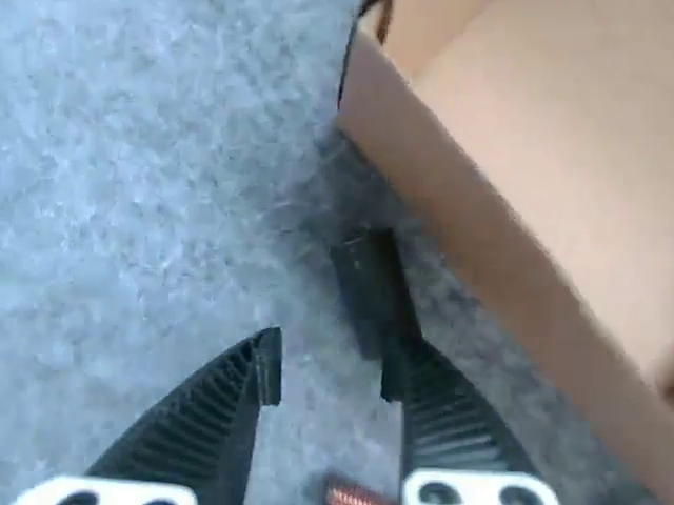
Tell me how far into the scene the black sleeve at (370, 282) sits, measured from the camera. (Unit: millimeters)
The black sleeve at (370, 282) has a depth from the camera of 139 millimetres.
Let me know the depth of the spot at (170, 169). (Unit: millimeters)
Along the camera's viewing axis, the spot at (170, 169) is 147 millimetres out.
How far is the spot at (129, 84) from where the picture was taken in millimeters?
The camera sees the spot at (129, 84) at a depth of 148 millimetres.
